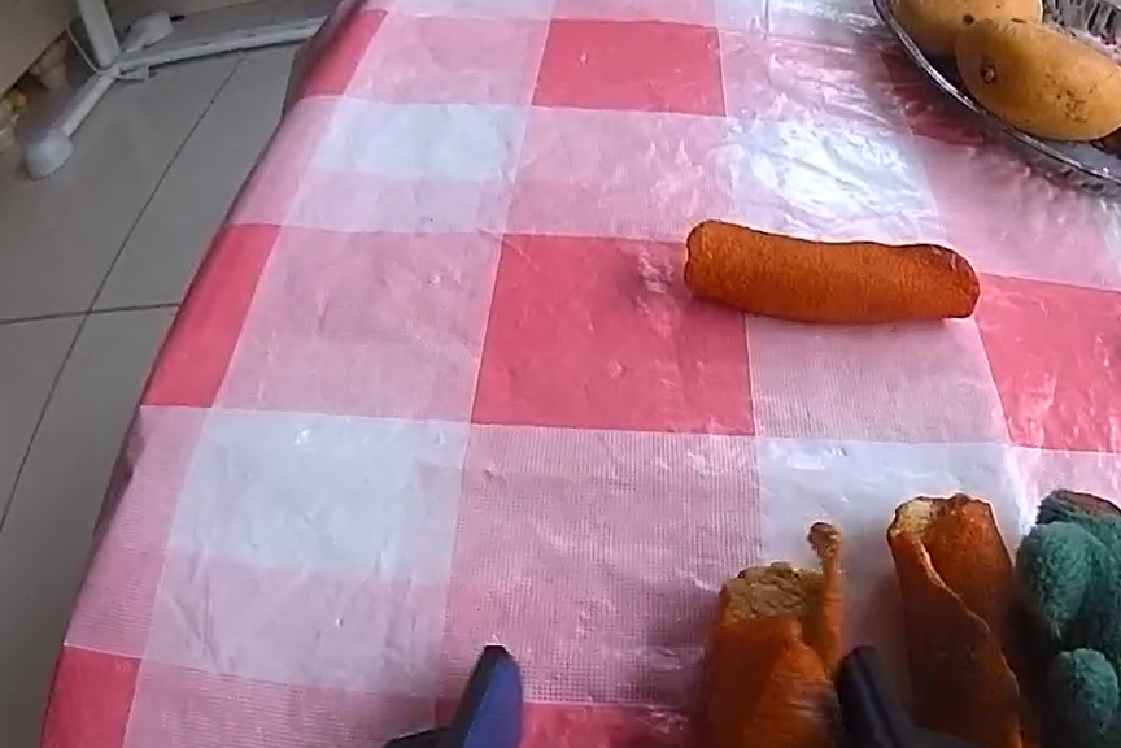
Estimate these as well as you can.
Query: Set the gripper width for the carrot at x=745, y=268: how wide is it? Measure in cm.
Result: 1.8 cm
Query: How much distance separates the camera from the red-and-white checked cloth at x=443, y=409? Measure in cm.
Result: 15.3 cm
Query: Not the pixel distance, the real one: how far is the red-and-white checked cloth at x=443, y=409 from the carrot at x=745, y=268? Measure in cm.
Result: 6.9 cm
